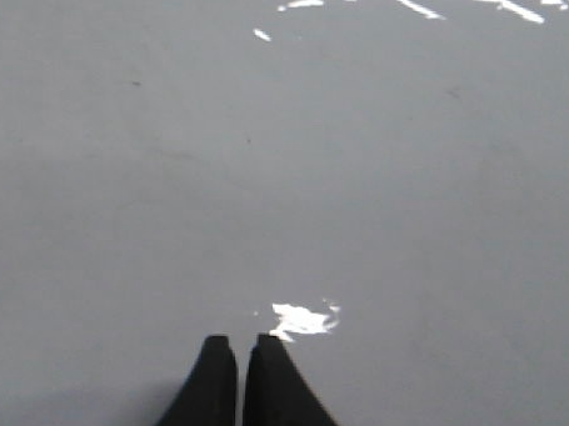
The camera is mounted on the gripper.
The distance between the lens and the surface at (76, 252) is 142 mm.
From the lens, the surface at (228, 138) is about 147 mm away.
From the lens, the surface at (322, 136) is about 149 mm away.
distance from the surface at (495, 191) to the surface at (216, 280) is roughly 70 mm
